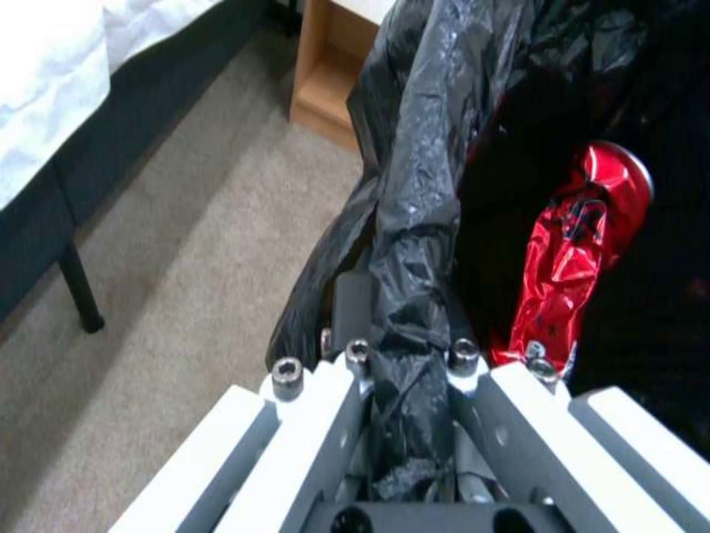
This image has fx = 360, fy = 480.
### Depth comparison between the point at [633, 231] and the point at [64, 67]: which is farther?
point at [64, 67]

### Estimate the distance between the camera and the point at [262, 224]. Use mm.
808

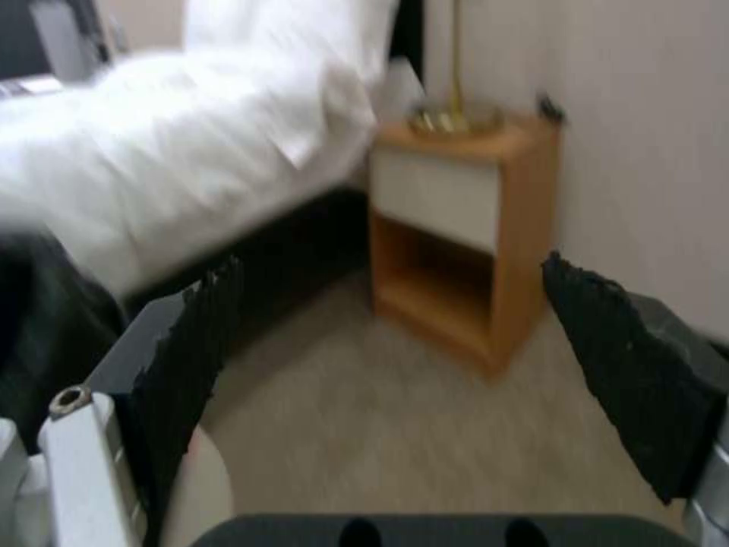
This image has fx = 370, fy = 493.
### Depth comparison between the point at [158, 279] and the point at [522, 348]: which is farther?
point at [522, 348]

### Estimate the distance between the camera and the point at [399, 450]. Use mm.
823

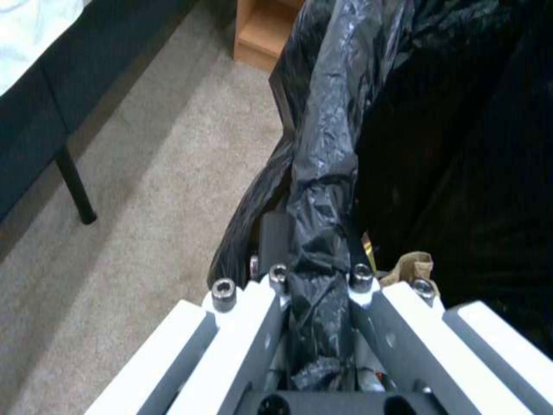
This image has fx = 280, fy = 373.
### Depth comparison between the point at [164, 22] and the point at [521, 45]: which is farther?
point at [164, 22]

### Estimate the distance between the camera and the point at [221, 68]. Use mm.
945

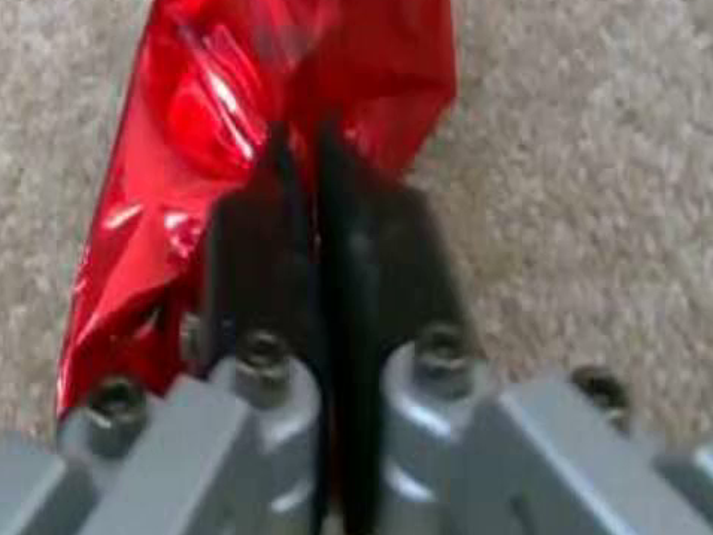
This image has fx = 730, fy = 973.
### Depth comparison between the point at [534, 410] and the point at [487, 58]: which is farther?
point at [487, 58]

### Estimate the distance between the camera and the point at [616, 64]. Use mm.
164

